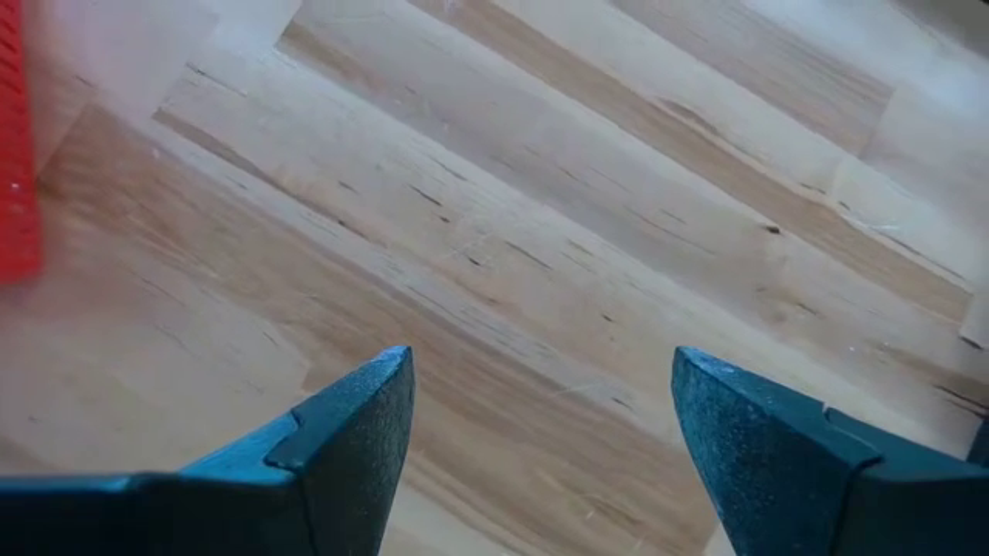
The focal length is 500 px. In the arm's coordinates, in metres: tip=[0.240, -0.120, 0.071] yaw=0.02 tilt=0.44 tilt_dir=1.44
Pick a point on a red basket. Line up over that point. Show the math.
Red basket: pixel (19, 203)
Spot straight below the gripper: (516, 344)
Offset right in the picture ≈ -0.170 m
Offset up in the picture ≈ 0.049 m
Picture right, in the arm's axes = (cos(yaw), sin(yaw)) = (cos(0.02), sin(0.02)) = (1.000, 0.020)
Picture up, in the arm's axes = (-sin(yaw), cos(yaw)) = (-0.020, 1.000)
Move = offset right × picture right + offset up × picture up = -0.170 × (1.000, 0.020) + 0.049 × (-0.020, 1.000) = (-0.171, 0.046) m
Target = tip + move = (0.240, -0.120) + (-0.171, 0.046) = (0.069, -0.074) m
Length of the move = √((-0.171)² + 0.046²) = 0.177 m
Lined up already (within 0.02 m)? 0.177 ≥ 0.02, so no
